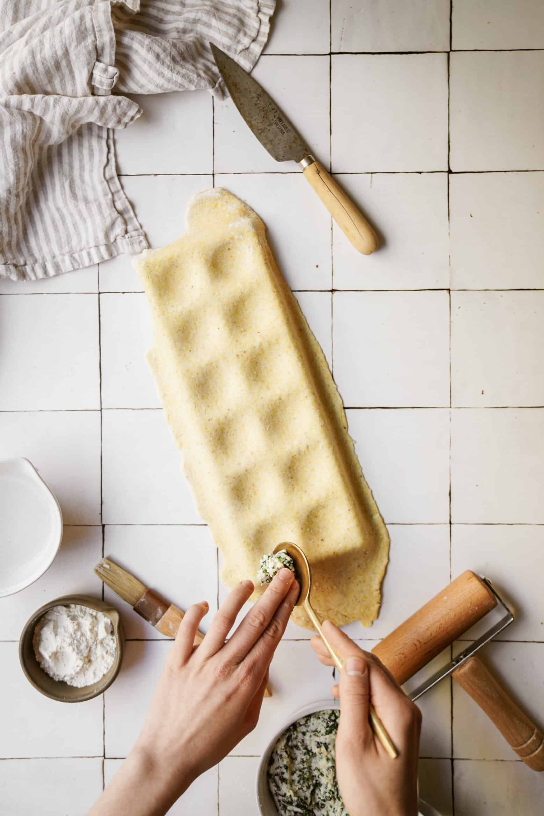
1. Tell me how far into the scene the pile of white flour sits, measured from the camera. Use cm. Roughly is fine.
Roughly 61 centimetres.
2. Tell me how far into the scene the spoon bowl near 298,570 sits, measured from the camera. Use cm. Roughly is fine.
Roughly 56 centimetres.
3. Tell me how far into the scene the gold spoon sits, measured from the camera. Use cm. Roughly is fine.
Roughly 53 centimetres.
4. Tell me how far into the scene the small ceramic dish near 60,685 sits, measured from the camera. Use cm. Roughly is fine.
Roughly 61 centimetres.
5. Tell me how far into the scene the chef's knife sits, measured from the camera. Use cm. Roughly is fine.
Roughly 61 centimetres.
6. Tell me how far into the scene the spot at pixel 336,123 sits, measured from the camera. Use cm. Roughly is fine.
Roughly 62 centimetres.
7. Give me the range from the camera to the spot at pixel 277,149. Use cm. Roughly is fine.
61 centimetres, roughly.
